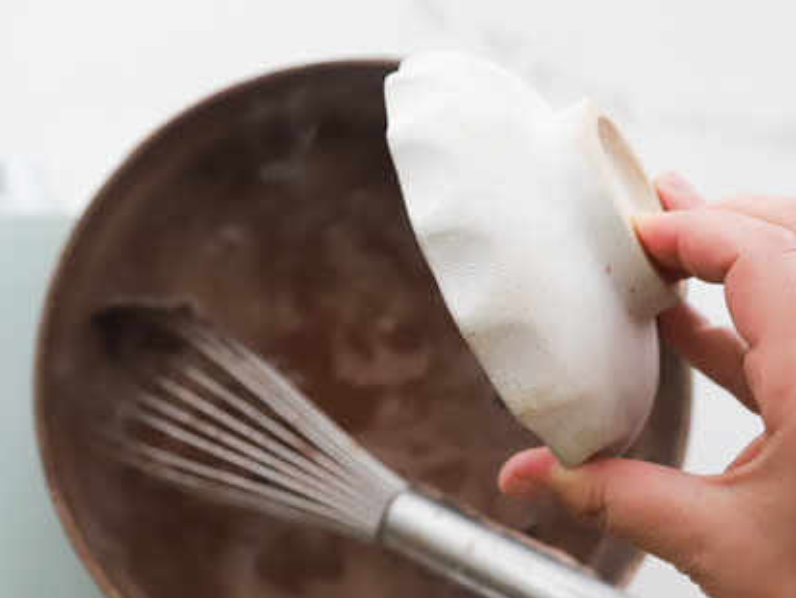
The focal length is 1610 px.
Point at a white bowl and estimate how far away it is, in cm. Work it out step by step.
Pixel: (535, 245)
Edges: (443, 52), (627, 445)
Span in pixels = sqrt((627 - 443)^2 + (445 - 52)^2) = 434 px
True span ≈ 12.3 cm
Depth = focal length * true span / span in pixels = 1610 * 12.3 / 434 = 45.6 cm
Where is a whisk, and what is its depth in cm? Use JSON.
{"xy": [360, 498], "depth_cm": 59.3}
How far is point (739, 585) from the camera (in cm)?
45.4
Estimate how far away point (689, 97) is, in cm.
70.8
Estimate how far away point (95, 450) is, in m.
0.617
